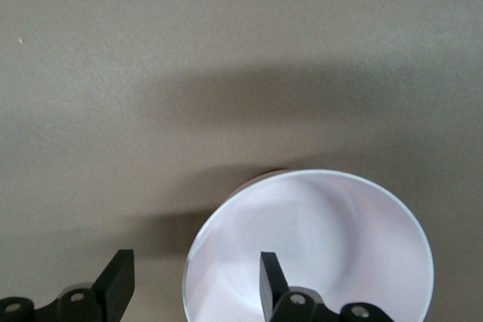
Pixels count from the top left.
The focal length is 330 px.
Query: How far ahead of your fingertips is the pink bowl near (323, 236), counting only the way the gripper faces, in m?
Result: About 0.028 m.
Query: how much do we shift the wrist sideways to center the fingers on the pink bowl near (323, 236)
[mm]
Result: Right by 73 mm.
